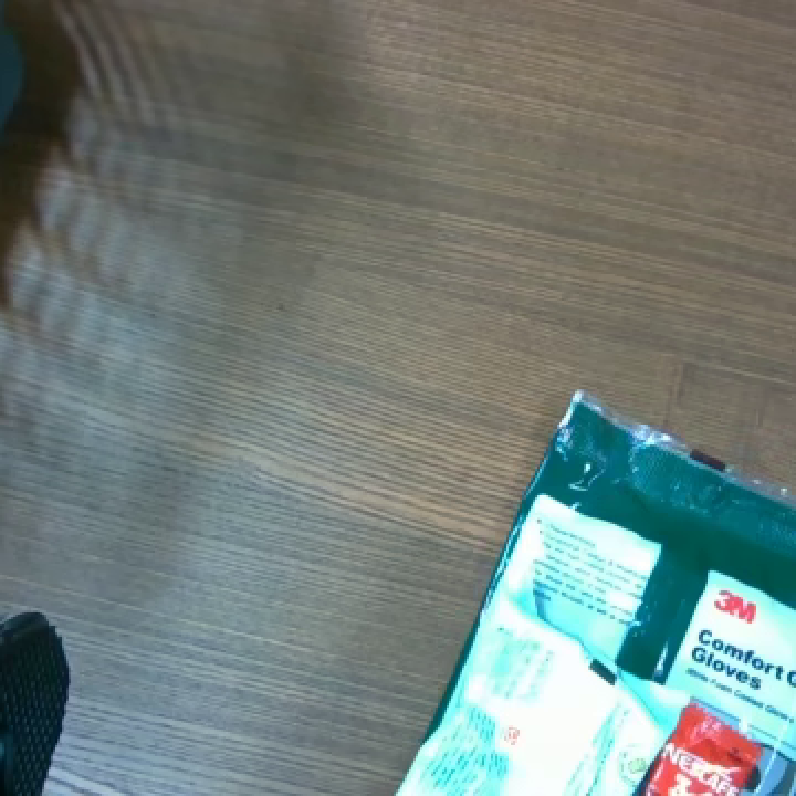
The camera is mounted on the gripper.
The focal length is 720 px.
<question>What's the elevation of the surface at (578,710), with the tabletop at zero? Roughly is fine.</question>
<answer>16 millimeters</answer>
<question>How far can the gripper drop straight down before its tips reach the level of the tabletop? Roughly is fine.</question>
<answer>190 millimeters</answer>
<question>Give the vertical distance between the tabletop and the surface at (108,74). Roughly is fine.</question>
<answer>0 millimeters</answer>
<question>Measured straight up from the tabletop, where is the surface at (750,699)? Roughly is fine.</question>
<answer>16 millimeters</answer>
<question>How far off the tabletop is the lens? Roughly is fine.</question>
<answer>291 millimeters</answer>
